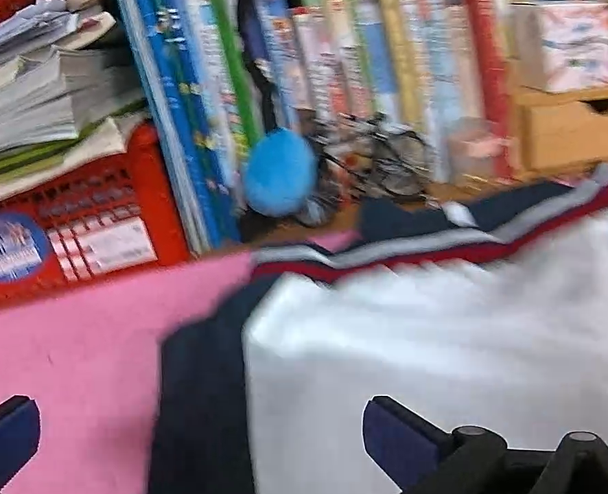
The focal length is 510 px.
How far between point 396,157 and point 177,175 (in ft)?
0.72

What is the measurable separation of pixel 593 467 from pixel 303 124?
43.9cm

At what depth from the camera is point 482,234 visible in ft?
1.09

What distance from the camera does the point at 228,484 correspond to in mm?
192

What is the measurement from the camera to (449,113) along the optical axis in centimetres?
51.7

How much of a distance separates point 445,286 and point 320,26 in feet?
0.99

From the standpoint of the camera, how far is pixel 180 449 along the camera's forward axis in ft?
0.69

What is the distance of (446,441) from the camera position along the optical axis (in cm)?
10.0

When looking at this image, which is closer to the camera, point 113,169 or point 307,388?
point 307,388

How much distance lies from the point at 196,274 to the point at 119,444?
201 mm

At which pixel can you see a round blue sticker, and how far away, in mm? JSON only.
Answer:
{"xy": [3, 247], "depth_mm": 449}

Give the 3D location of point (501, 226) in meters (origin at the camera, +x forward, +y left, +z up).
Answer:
(0.348, -0.142, 0.016)

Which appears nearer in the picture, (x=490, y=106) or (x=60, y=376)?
(x=60, y=376)

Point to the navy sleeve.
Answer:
(199, 418)

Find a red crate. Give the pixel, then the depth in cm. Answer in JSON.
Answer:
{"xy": [42, 252], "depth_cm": 45.7}

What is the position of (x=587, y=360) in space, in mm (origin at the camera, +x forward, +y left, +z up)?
(226, -146, -53)

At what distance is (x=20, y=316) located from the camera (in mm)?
432

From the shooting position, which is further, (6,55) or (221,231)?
(221,231)

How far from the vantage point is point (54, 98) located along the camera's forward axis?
34.5 centimetres

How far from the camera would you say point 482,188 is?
0.51 metres
